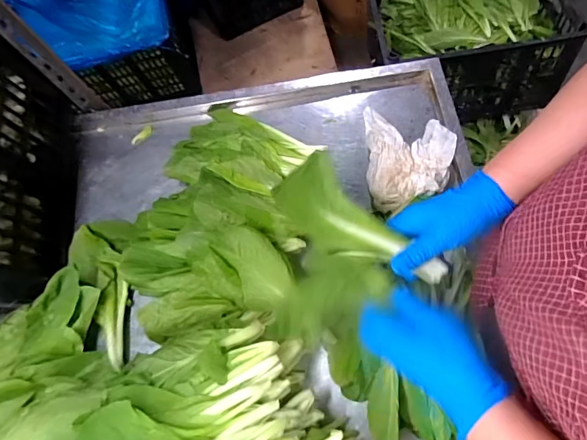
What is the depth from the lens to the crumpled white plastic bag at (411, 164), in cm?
58.7
